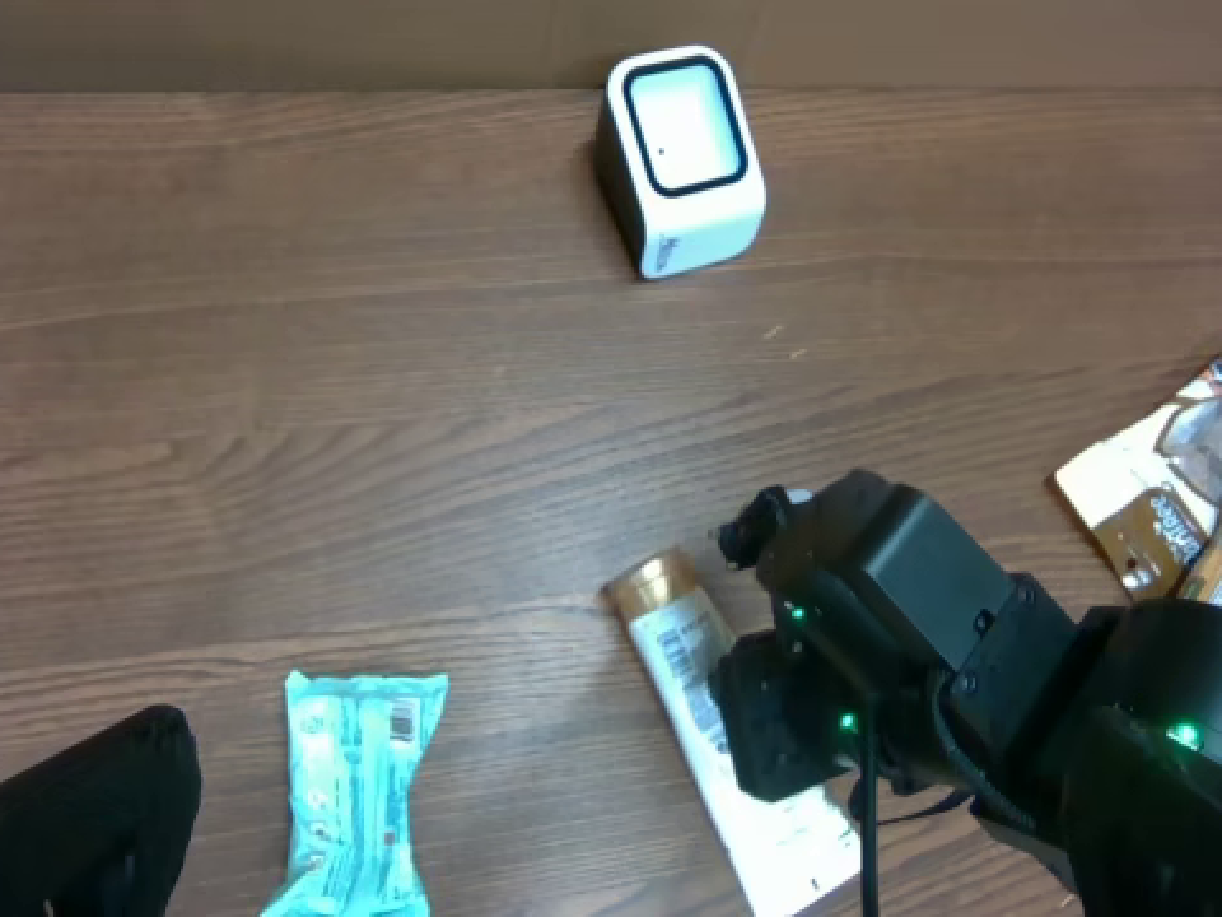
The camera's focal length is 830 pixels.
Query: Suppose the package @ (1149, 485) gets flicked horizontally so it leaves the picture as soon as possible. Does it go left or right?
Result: right
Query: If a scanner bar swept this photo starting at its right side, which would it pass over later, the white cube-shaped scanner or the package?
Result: the white cube-shaped scanner
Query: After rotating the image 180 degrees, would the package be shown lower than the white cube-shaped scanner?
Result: no
